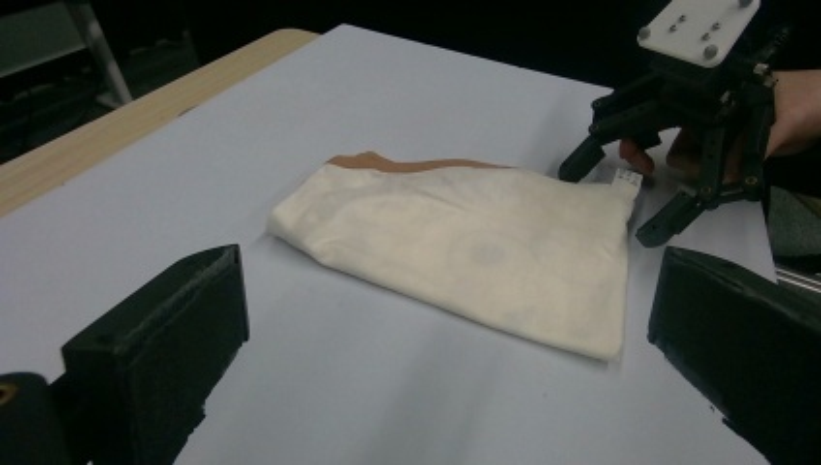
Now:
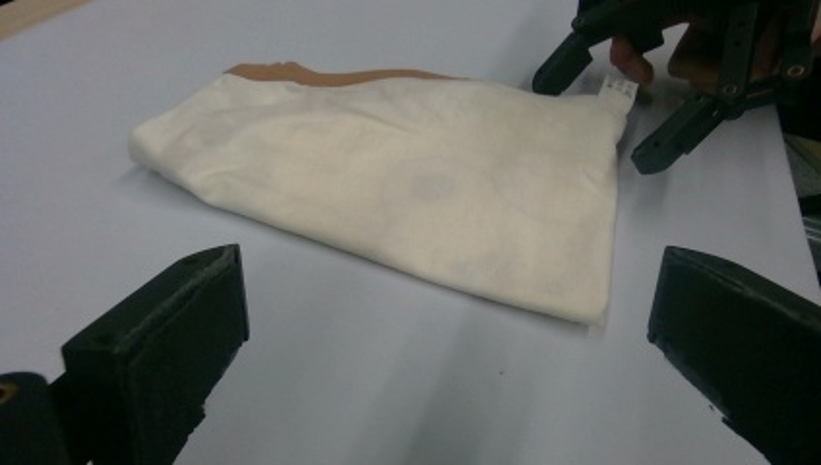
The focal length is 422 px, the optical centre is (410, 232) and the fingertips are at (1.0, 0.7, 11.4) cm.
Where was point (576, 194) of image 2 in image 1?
[595, 262]
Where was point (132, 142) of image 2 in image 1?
[271, 218]
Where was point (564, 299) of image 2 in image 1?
[589, 342]
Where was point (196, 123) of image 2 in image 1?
[313, 203]
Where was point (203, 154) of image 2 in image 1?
[319, 227]
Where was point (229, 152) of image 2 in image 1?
[335, 225]
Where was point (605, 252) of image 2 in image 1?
[619, 307]
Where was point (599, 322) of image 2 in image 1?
[616, 359]
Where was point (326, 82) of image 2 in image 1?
[400, 169]
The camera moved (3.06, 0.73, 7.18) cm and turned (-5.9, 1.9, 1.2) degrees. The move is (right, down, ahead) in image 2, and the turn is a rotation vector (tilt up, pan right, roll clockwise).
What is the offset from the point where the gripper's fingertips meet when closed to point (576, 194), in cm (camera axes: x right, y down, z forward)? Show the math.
Match in image 1: (595, 262)
Lens distortion: small
With the camera's turn undone = (595, 262) rotated by (5.9, -1.9, -1.2) degrees = (578, 215)
Shift in y = 215 - 194 = 21 px
Pixels from centre = 215 - 232 = -17 px
Depth = (focal length * move down - pixels from centre * move ahead) / shift = (422 * 0.73 - (-17) * 7.18) / 21 = (308.06 - (-122.06)) / 21 = 430.12 / 21 = 20.5 cm
Right of the camera = (x - centre x) * depth / focal length = (576 - 410) * 20.5 / 422 = 8.1 cm
Down from the camera = (y - centre y) * depth / focal length = (194 - 232) * 20.5 / 422 = -1.8 cm
Offset = (right, down, depth) - fingertips = (8.1, -1.8, 20.5) - (1.0, 0.7, 11.4) = (7.1, -2.5, 9.1) cm
Would the fingertips close on that exact spot? no
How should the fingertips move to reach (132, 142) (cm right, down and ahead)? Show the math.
Match in image 1: (271, 218)
Lens distortion: small
With the camera's turn undone = (271, 218) rotated by (5.9, -1.9, -1.2) degrees = (253, 177)
Shift in x = 253 - 132 = 121 px
Pixels from centre = 253 - 410 = -157 px
Depth = (focal length * move right - pixels from centre * move ahead) / shift = (422 * 3.06 - (-157) * 7.18) / 121 = (1291.32 - (-1127.26)) / 121 = 2418.58 / 121 = 20.0 cm
Right of the camera = (x - centre x) * depth / focal length = (132 - 410) * 20.0 / 422 = -13.2 cm
Down from the camera = (y - centre y) * depth / focal length = (142 - 232) * 20.0 / 422 = -4.3 cm
Offset = (right, down, depth) - fingertips = (-13.2, -4.3, 20.0) - (1.0, 0.7, 11.4) = (-14.2, -5.0, 8.6) cm
Would the fingertips close on that exact spot? no
